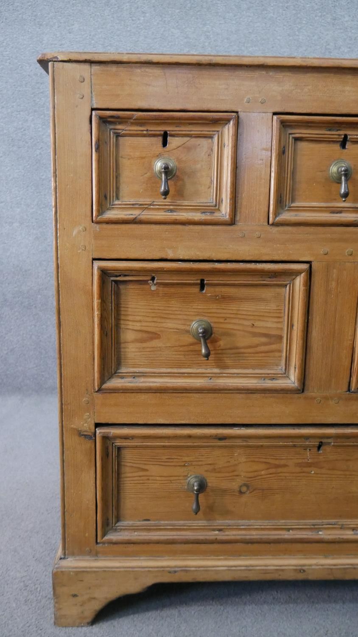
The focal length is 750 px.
Operator: i need the depth for the drawer located at <191, 305>
I need it in mm. Spell it out.
Robot: One thousand one hundred fifty-seven millimetres
Operator: Before I go further, how long is the antique brass hardware located at <202, 334>, in mm? Spell it out.
Robot: Sixty-four millimetres
Operator: Do you know how wide the antique brass hardware located at <202, 334> is, in mm? Spell it out.
Robot: Thirty millimetres
Operator: Find the real distance, not the image one, between the drawer located at <191, 305> and the antique brass hardware located at <202, 334>. I need it in mm. Spell it out.
Robot: Fifty millimetres
